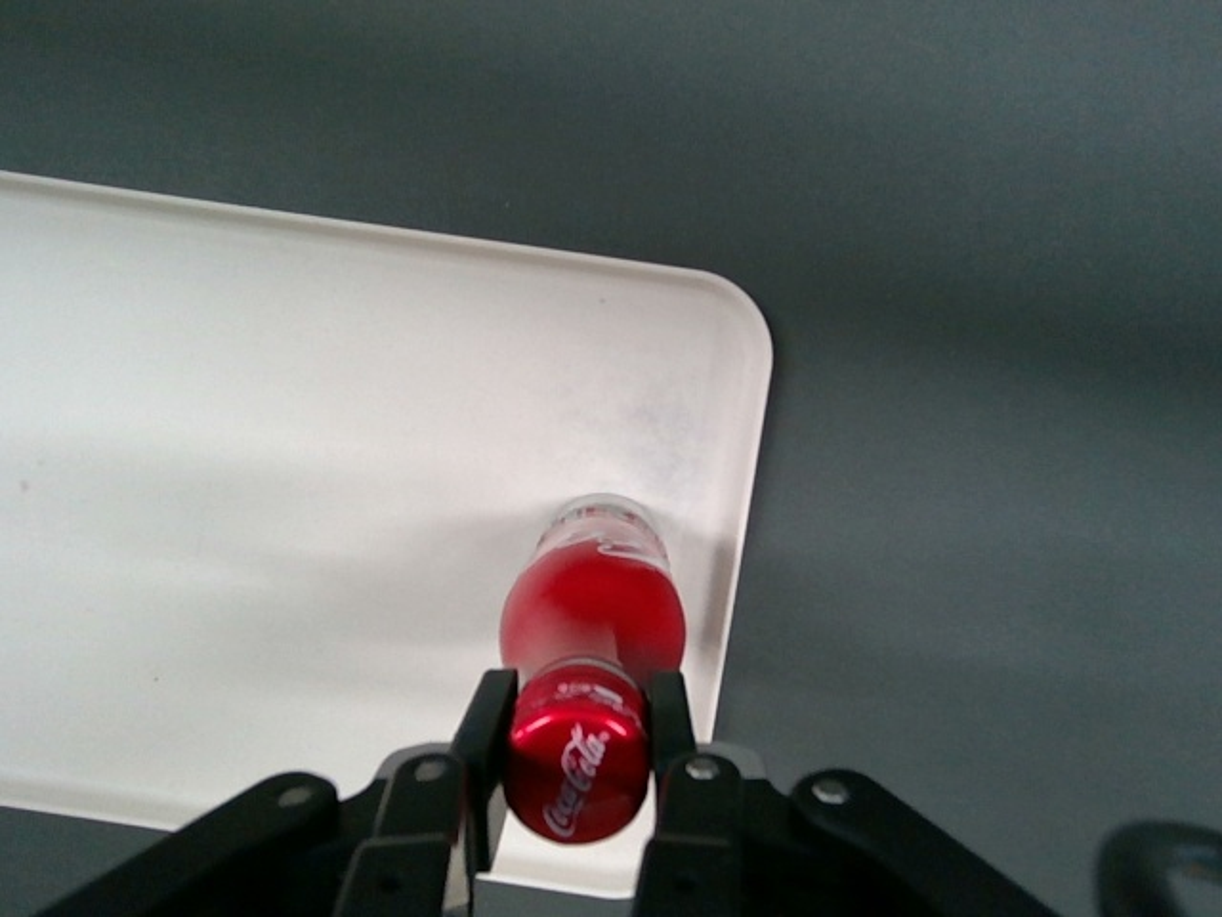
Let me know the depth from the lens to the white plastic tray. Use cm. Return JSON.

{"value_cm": 31.2}

